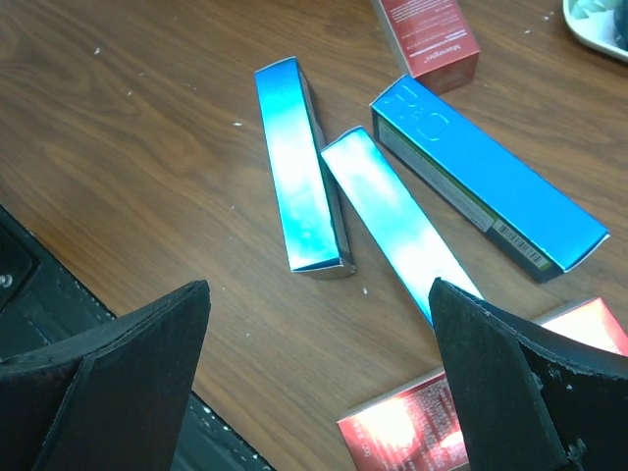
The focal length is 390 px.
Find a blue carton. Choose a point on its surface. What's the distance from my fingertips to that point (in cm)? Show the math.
Where the fingertips would meet: at (318, 288), depth ~ 14.9 cm
Blue carton: at (546, 233), depth ~ 25.5 cm
Forward = object depth - fingertip depth = 25.5 - 14.9 = 10.6 cm
Right of the fingertips ~ 15.1 cm
Down from the fingertips ~ -2.4 cm
Total distance = sqrt(forward**2 + right**2 + down**2) = sqrt(10.6**2 + 15.1**2 + (-2.4)**2) = 18.6 cm
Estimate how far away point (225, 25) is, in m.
0.426
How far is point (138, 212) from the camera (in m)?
0.400
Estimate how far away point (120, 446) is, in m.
0.086
